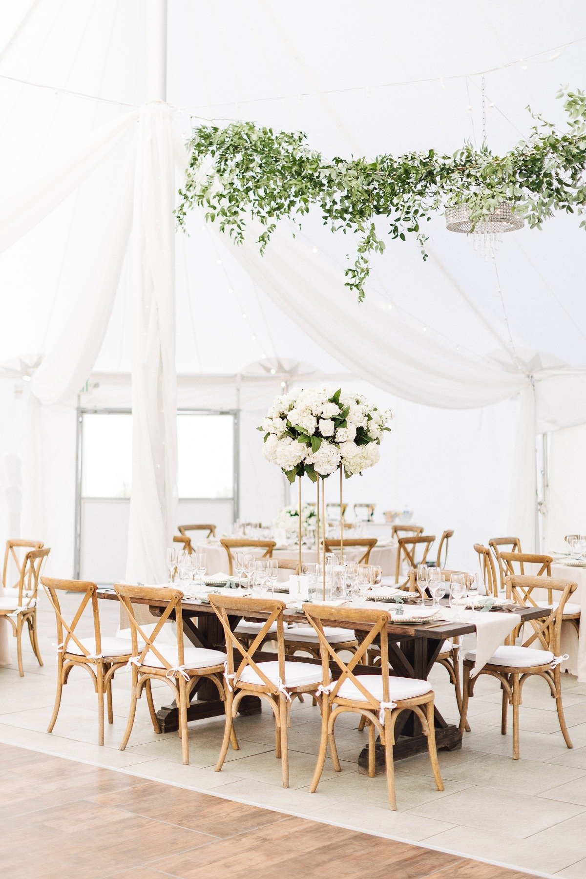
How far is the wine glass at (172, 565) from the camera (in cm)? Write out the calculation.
Opposite edges: (172, 547), (170, 582)
Real span ≈ 21.2 cm
Apparent span = √((172 - 170)² + (582 - 547)²) = 35 px
Focal length ≈ 940 px
Depth = focal length · real span / apparent span = 940 · 21.2 / 35 = 569.4 cm
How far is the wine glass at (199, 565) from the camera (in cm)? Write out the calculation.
Opposite edges: (198, 551), (198, 581)
Real span ≈ 17.7 cm
Apparent span = 581 - 551 = 30 px
Depth = focal length · real span / apparent span = 940 · 17.7 / 30 = 554.6 cm
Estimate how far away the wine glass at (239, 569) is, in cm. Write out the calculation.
Opposite edges: (239, 552), (239, 587)
Real span ≈ 20.3 cm
Apparent span = 587 - 552 = 35 px
Depth = focal length · real span / apparent span = 940 · 20.3 / 35 = 545.2 cm
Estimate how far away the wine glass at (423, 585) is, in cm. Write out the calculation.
Opposite edges: (422, 564), (422, 603)
Real span ≈ 20.2 cm
Apparent span = 603 - 564 = 39 px
Depth = focal length · real span / apparent span = 940 · 20.2 / 39 = 486.9 cm
